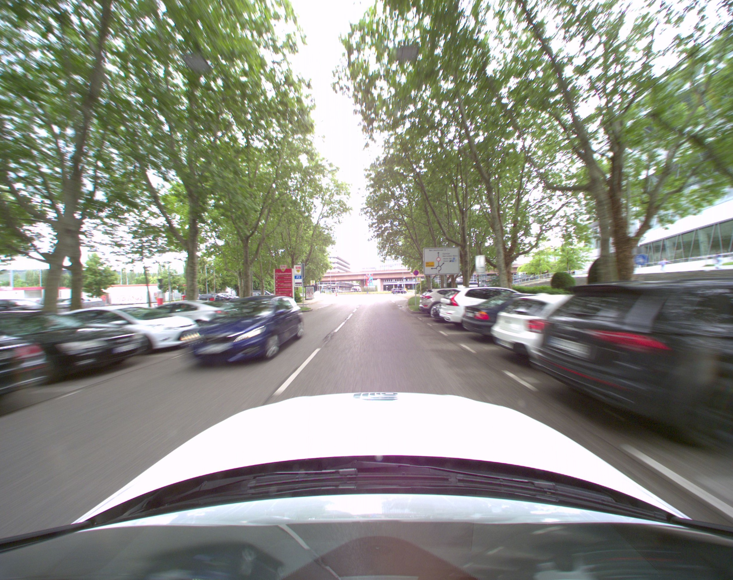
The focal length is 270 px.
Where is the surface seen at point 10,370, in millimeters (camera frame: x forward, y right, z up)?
(3822, -5039, -1125)

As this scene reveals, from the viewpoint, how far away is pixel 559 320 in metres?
3.57

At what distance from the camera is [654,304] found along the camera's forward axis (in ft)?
9.41

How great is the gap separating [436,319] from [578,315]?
10486mm

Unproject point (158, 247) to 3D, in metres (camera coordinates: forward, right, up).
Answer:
(26.21, -20.41, 3.89)

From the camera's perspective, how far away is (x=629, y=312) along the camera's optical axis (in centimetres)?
291

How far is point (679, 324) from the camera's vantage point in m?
2.70

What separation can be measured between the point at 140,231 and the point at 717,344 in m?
28.8

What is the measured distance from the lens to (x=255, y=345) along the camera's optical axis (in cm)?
619

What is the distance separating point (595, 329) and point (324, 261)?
62.2 m

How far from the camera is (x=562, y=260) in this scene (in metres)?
55.6

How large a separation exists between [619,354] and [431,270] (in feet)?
55.4

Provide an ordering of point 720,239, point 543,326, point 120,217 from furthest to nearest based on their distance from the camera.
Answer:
point 720,239 > point 120,217 > point 543,326

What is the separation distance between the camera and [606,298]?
322 cm

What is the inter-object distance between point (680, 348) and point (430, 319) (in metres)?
11.2

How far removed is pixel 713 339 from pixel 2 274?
50.2 meters

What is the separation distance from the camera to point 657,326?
2.71m

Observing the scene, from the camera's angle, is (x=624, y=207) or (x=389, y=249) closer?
(x=624, y=207)

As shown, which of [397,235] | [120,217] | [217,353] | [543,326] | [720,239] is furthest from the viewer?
[720,239]

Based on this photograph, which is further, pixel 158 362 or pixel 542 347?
pixel 158 362

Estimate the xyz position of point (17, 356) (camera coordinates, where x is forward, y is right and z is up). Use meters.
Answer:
(3.92, -5.06, -0.97)

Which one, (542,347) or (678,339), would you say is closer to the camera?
(678,339)

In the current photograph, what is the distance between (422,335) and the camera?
30.1 feet
